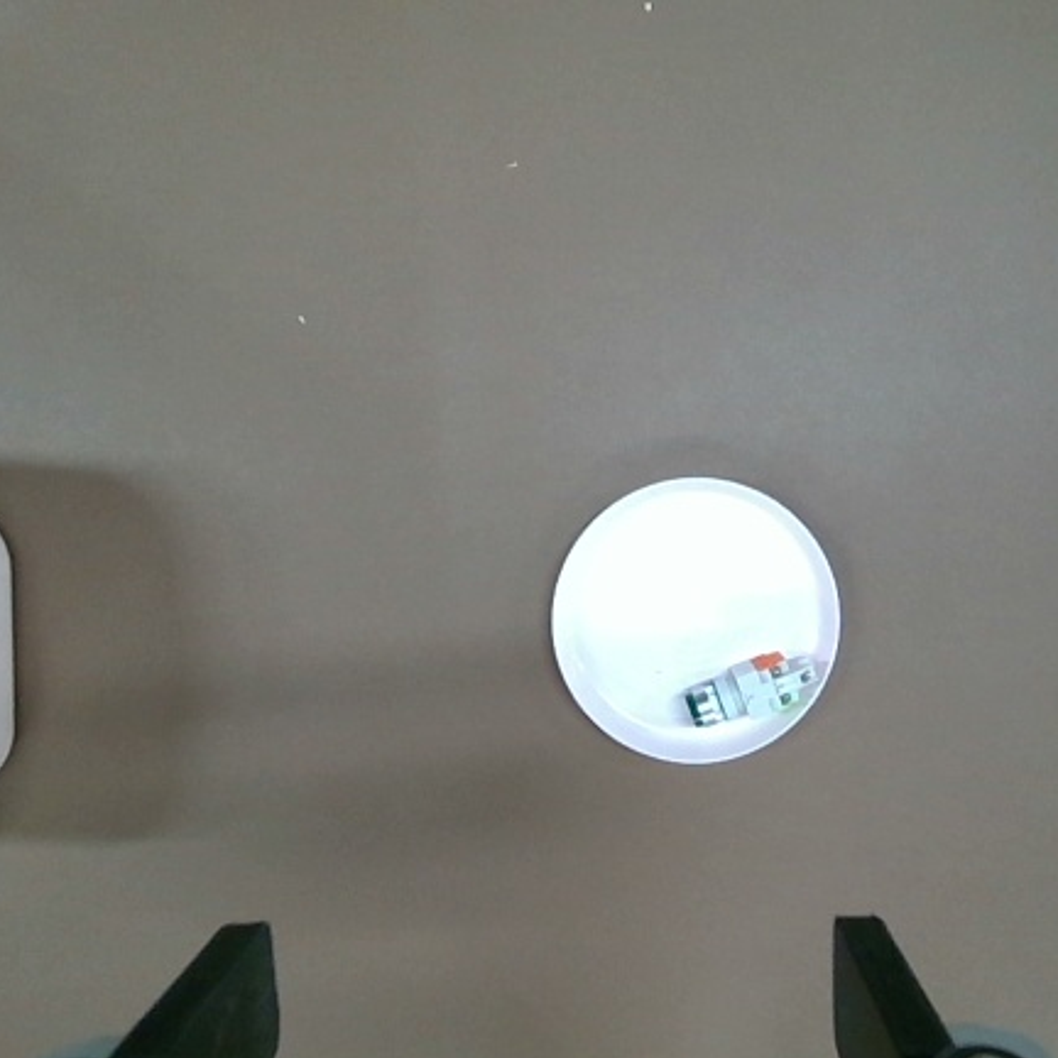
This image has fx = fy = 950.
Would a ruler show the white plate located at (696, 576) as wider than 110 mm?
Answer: Yes.
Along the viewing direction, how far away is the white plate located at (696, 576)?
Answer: Looking through the camera, the white plate located at (696, 576) is about 618 mm away.
